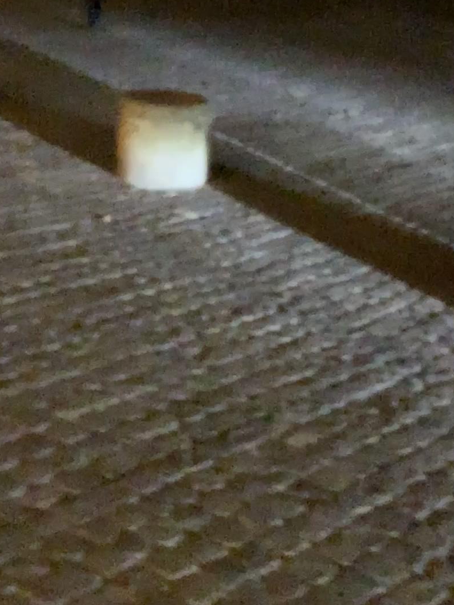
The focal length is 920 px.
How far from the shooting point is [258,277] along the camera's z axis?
3.78 m

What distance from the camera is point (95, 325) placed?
3193 mm

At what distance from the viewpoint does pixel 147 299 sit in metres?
3.46

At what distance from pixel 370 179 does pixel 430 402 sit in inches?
94.2

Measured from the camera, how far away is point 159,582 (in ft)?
6.42

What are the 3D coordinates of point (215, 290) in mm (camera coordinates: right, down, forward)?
(-43, -45, 3603)

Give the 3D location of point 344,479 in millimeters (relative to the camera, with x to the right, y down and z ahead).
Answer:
(306, 461, 2386)

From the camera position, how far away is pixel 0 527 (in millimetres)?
2097

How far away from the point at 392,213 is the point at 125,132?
4.74 ft

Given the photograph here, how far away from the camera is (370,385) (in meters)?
2.91

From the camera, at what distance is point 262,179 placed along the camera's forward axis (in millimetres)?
4955

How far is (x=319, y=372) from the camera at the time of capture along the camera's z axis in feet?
9.76

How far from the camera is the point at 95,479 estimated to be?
230 cm

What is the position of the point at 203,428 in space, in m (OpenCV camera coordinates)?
(-0.07, 0.35, 2.59)

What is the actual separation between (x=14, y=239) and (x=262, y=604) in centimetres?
244
